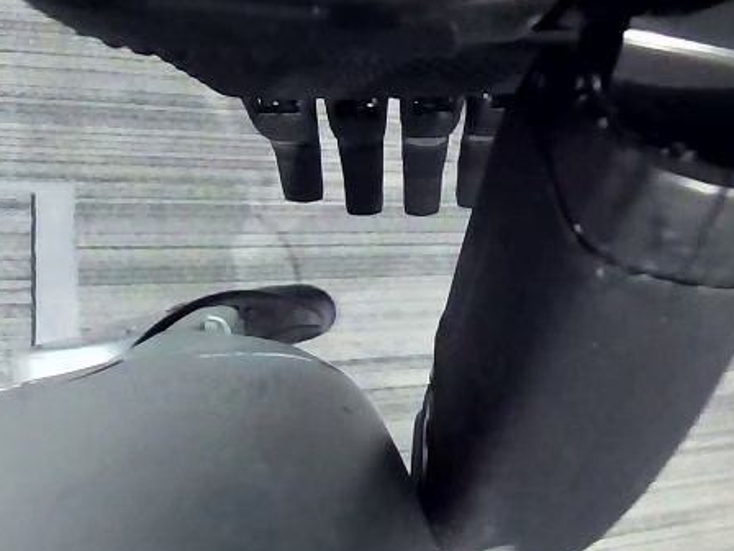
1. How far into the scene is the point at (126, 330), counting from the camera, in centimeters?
Roughly 61.9 cm
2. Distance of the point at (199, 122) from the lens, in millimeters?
Roughly 617 mm
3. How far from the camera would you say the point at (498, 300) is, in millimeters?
Roughly 59 mm
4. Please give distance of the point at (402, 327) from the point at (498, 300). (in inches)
Roughly 24.2 in
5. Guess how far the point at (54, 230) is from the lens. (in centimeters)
Roughly 61.0 cm
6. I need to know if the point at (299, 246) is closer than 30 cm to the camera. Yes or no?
No
